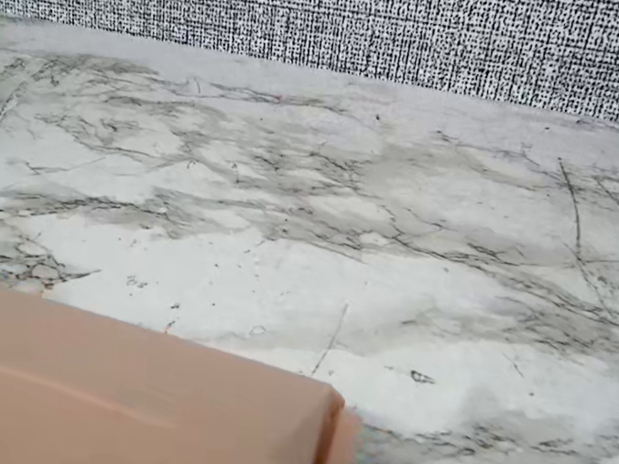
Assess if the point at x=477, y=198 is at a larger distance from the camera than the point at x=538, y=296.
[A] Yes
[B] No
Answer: [A]
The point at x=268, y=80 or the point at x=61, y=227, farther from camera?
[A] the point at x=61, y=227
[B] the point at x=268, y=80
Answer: [B]
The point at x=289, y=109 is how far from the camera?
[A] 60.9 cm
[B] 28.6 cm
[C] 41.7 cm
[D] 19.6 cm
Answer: [C]
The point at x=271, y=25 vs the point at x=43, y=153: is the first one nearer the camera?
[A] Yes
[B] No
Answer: [B]
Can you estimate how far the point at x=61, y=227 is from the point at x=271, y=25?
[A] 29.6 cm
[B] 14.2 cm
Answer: [A]
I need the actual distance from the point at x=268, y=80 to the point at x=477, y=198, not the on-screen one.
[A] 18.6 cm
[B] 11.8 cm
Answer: [A]
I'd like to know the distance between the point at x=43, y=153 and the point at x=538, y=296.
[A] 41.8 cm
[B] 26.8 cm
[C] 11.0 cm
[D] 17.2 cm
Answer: [B]
